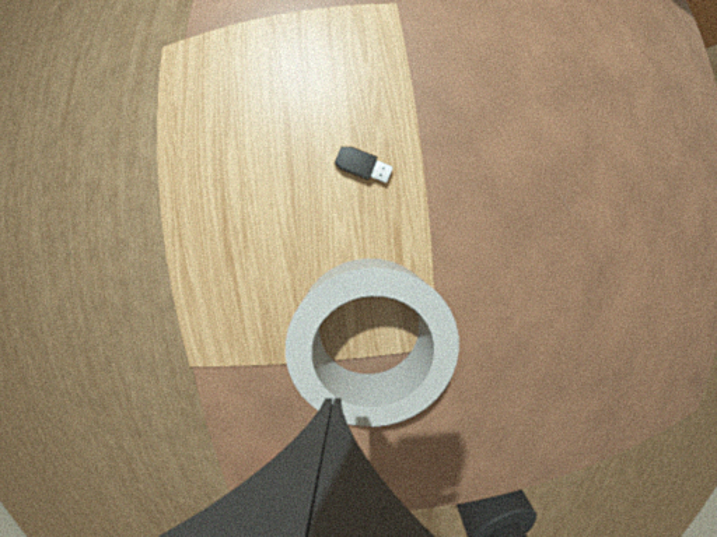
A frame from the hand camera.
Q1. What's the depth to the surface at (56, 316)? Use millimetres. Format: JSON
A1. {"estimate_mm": 869}

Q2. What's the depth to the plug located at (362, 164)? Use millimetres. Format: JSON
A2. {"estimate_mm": 209}

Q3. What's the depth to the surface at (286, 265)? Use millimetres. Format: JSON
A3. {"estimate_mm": 227}

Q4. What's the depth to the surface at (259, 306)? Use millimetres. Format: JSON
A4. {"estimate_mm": 231}

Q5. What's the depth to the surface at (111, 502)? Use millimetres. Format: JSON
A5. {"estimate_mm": 1030}

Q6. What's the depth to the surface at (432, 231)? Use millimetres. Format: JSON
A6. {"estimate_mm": 228}

